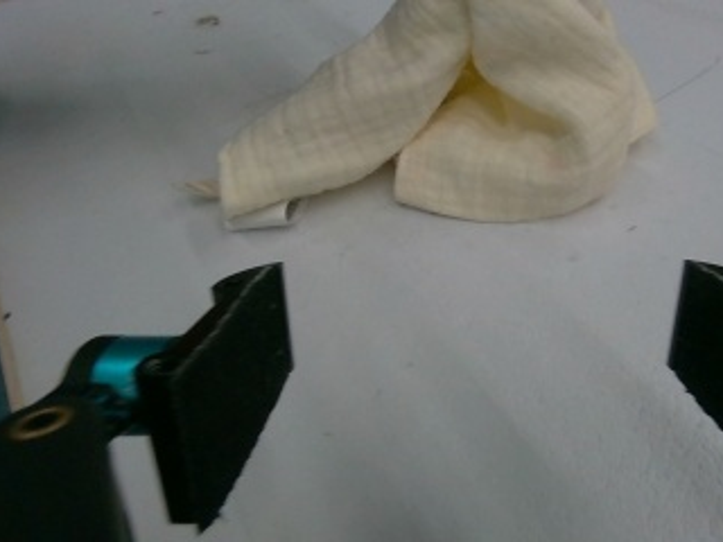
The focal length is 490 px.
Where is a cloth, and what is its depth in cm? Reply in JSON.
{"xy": [520, 64], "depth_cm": 19.9}
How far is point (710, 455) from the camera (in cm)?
14.2
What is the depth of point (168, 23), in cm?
37.8
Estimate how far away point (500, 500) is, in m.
0.137
